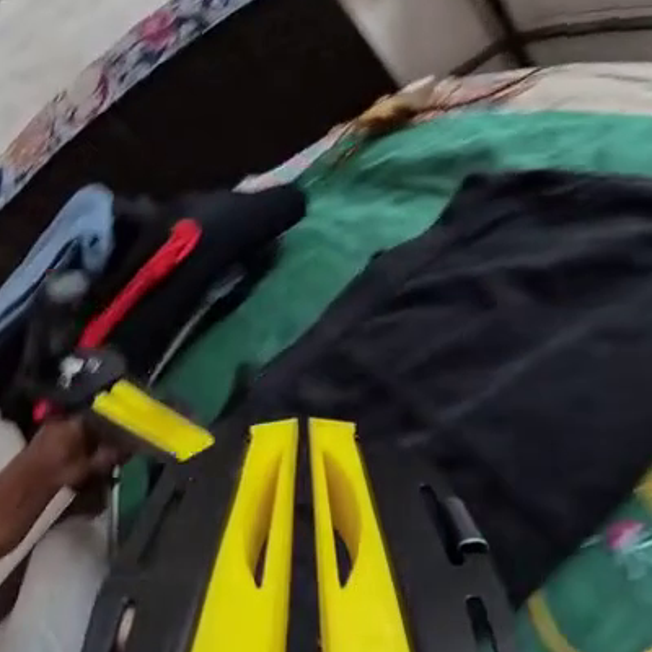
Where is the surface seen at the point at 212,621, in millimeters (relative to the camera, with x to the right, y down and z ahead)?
(-18, 46, 60)

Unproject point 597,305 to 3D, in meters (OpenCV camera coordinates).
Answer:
(0.167, -0.020, 0.260)

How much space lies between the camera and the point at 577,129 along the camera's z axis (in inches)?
16.97

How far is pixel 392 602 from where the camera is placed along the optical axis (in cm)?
6.4

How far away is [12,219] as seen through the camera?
88.4cm

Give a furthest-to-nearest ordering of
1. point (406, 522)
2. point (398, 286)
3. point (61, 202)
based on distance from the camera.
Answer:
point (61, 202) > point (398, 286) > point (406, 522)

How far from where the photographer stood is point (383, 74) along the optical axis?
110.8 centimetres

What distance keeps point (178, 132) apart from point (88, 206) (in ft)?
1.43

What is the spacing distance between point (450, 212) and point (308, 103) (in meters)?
0.81

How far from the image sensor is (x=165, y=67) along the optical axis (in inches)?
36.17

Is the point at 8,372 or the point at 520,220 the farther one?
the point at 8,372

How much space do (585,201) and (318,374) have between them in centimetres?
25.0

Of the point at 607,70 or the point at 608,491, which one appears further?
the point at 607,70

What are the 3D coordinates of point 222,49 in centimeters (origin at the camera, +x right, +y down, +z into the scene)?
(-22.2, -63.6, 95.2)

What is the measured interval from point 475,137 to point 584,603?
1.715ft

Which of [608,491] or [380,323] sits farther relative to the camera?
[380,323]

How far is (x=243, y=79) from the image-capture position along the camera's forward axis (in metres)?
0.99

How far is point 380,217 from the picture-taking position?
578 millimetres

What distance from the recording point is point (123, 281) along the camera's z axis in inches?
20.81

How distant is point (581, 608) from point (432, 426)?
134 mm

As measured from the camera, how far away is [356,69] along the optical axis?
107.8 centimetres

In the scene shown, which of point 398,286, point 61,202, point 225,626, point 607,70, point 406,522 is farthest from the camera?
point 61,202

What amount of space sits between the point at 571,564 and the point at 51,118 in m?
1.14
